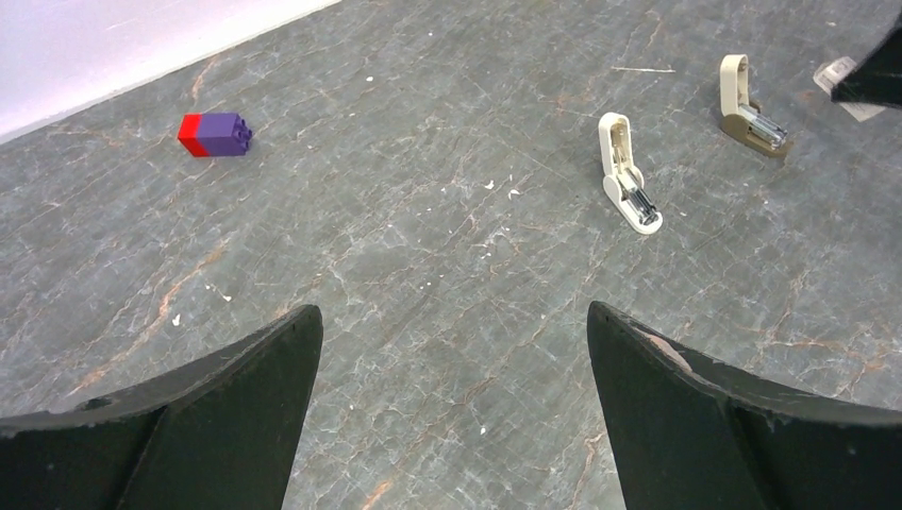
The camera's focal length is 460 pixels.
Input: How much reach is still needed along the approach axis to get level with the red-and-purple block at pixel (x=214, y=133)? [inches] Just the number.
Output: 12.3
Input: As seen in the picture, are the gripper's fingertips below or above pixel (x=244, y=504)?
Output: above
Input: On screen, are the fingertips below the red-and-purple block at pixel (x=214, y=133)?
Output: yes
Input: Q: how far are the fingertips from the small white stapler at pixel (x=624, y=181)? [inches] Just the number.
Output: 12.9
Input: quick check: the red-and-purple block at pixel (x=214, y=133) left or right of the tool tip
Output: left
